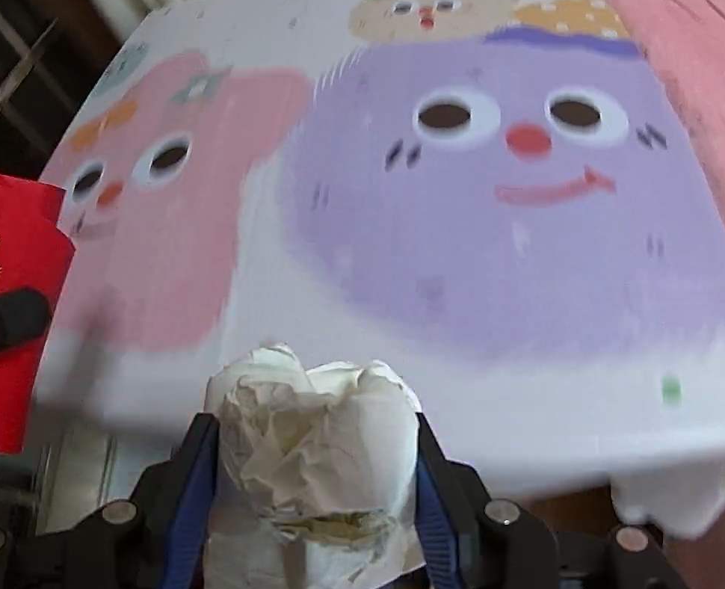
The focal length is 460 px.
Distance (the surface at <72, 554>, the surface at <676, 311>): 27.9 cm
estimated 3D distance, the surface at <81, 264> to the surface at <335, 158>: 23.7 cm
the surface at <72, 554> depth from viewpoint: 5.7 cm
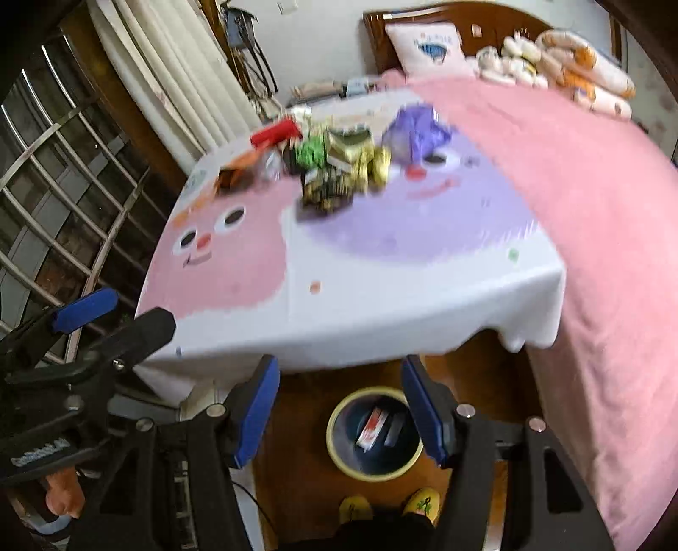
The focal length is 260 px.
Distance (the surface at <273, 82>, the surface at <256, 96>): 17.2 cm
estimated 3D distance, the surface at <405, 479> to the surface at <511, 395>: 44.7 cm
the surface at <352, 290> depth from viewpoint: 27.6 cm
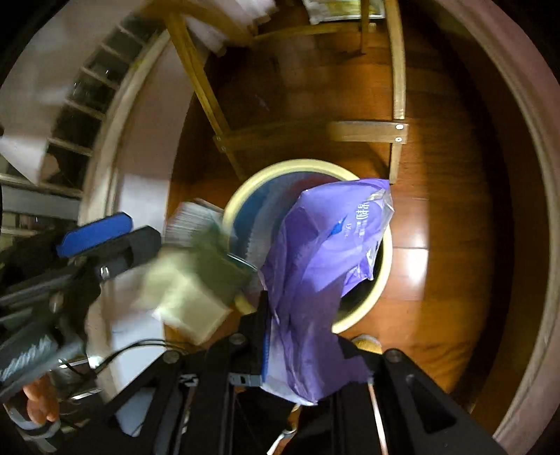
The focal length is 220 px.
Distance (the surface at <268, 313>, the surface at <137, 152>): 57.5 cm
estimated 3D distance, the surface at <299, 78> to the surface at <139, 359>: 102.9 cm
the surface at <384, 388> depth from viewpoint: 5.5 cm
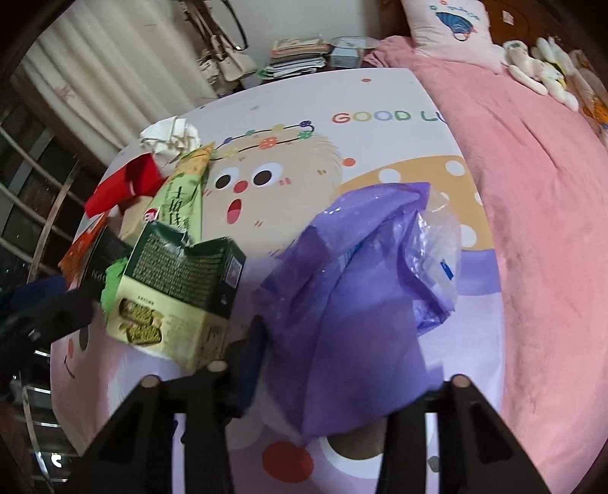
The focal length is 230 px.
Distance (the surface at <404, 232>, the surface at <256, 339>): 7.9 cm
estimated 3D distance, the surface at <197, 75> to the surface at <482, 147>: 76.7 cm
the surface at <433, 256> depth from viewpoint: 8.7 cm
